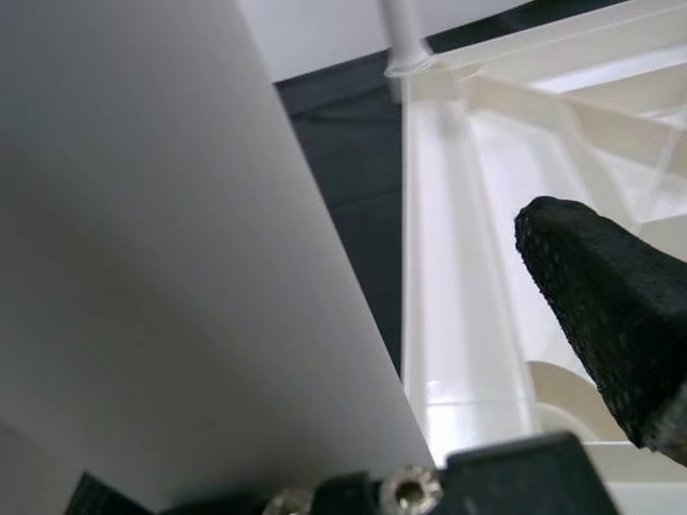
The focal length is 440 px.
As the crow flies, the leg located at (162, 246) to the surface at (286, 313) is 1.9 cm.
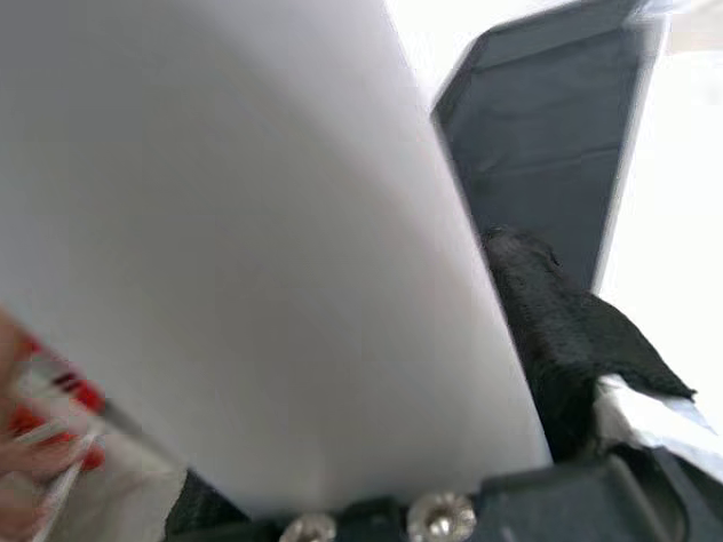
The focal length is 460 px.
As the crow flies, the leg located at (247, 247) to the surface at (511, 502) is 4.8 cm.
